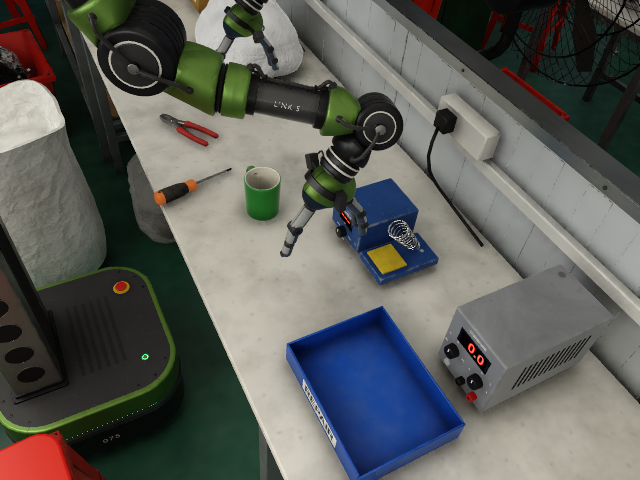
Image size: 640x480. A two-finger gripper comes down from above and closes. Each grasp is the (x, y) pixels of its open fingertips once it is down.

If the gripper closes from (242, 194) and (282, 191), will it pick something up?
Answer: Yes

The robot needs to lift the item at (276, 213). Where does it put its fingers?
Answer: [[243, 198], [283, 196]]

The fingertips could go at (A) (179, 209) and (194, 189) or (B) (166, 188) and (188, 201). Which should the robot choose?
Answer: B

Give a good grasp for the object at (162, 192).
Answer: [[178, 182], [197, 196]]

